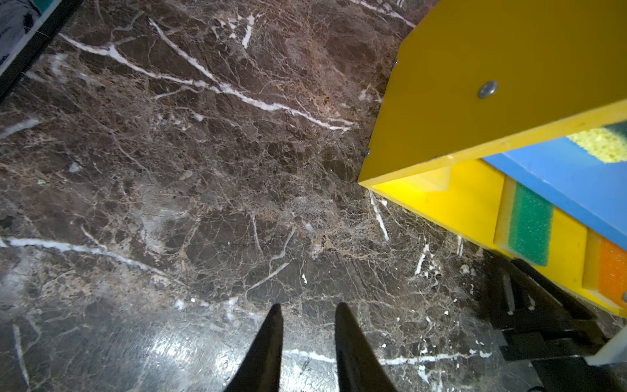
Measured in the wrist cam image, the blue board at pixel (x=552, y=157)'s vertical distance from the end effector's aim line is 4 cm up.
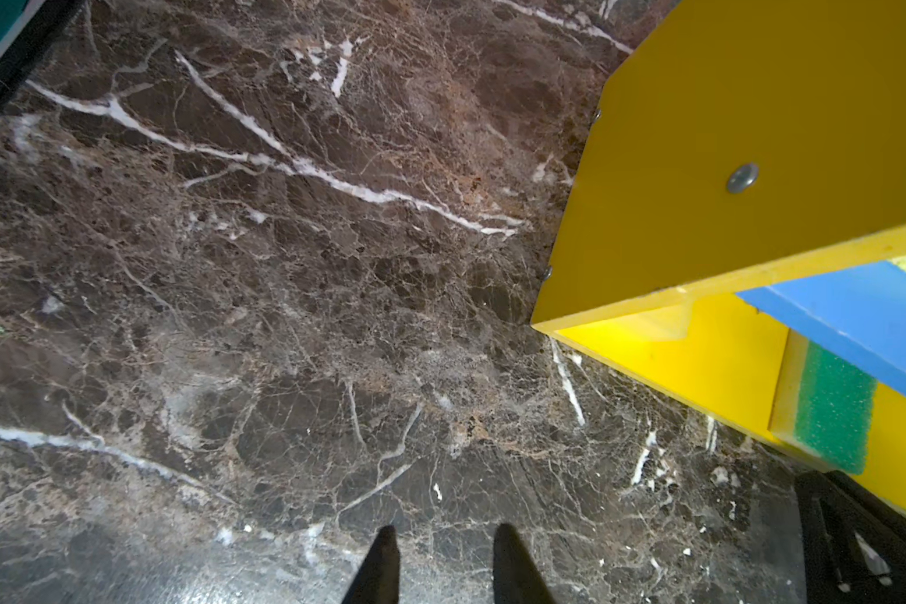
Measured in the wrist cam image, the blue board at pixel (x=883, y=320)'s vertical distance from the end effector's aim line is 2 cm up.
